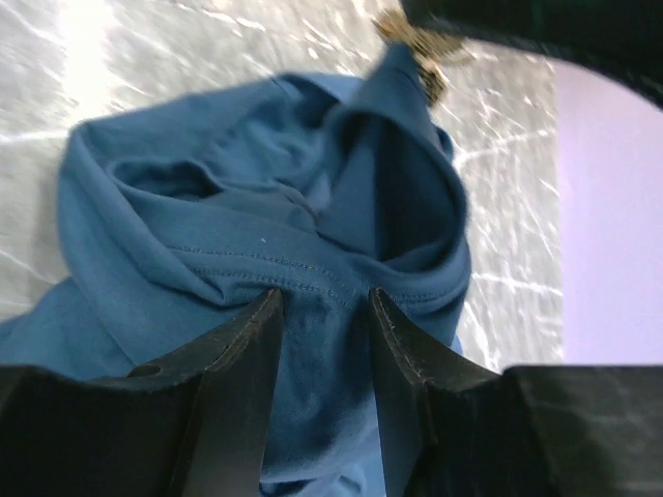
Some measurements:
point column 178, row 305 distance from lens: 14.8 centimetres
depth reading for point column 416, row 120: 13.3 centimetres
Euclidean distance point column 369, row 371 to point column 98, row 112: 19.4 centimetres
